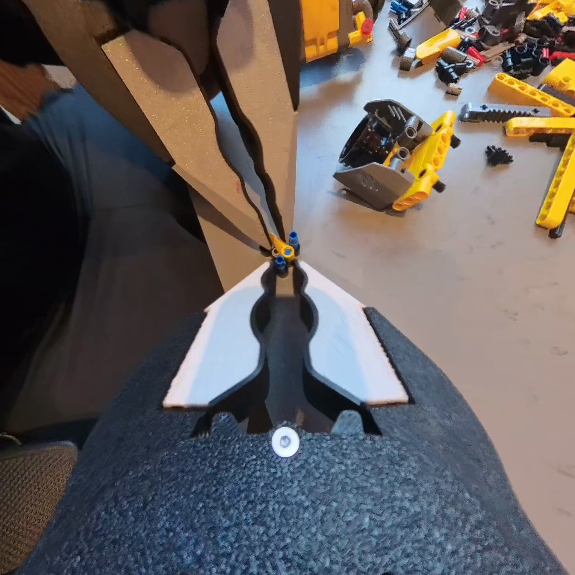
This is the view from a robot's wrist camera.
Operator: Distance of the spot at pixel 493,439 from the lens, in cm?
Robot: 12
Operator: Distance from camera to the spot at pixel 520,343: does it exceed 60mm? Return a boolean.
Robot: true
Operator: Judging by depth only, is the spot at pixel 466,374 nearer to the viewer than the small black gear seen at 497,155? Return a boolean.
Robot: true
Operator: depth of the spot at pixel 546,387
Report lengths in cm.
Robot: 13
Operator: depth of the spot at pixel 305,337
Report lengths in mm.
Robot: 143
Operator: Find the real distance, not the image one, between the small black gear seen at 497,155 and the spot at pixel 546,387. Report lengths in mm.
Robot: 142
